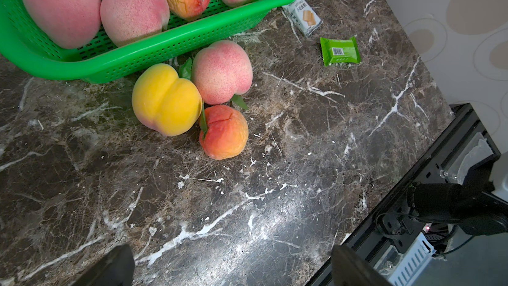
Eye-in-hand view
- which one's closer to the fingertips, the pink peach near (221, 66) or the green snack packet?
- the pink peach
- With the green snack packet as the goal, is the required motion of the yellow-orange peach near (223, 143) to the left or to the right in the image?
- right
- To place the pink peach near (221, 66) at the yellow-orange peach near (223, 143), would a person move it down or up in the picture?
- down
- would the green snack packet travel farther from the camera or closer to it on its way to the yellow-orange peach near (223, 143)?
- closer
